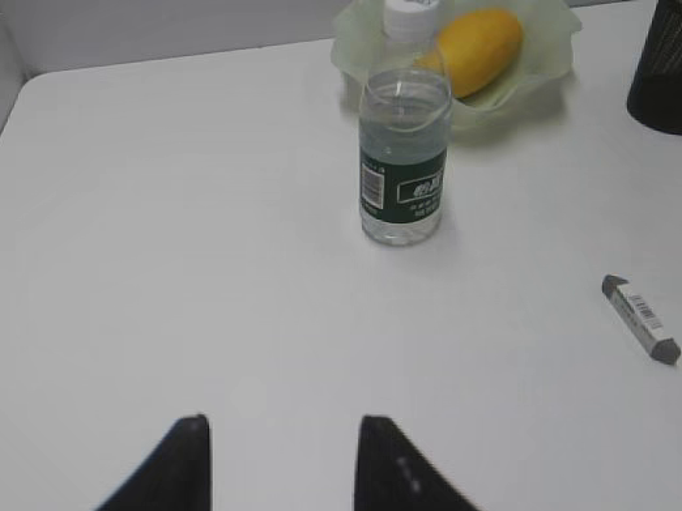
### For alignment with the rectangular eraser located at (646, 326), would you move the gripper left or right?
right

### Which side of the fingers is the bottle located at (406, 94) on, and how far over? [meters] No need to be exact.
0.08 right

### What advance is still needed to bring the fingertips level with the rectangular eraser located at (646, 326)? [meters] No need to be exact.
0.26

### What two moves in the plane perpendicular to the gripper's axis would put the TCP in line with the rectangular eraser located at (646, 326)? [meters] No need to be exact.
0.22 right; 0.08 down

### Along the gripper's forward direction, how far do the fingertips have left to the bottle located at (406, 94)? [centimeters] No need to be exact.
31

